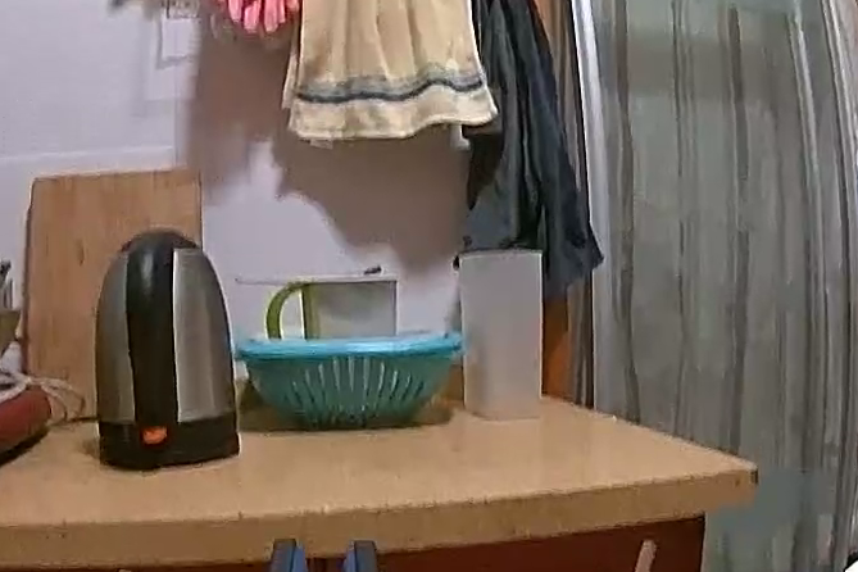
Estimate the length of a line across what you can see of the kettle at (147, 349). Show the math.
Actual size ≈ 13.8 cm
Edge pixels: (94, 354), (229, 343)
Apparent size = √((229 - 94)² + (354 - 343)²) = 135 px
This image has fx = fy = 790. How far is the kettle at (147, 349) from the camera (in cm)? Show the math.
Distance from the camera = focal length · actual size / apparent size = 790 · 13.8 / 135 = 80.8 cm
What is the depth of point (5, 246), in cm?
110.2
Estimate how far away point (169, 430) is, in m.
0.749
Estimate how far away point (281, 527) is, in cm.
60.2
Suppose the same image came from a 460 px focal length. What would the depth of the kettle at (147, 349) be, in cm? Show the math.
Distance from the camera = focal length · actual size / apparent size = 460 · 13.8 / 135 = 47.0 cm
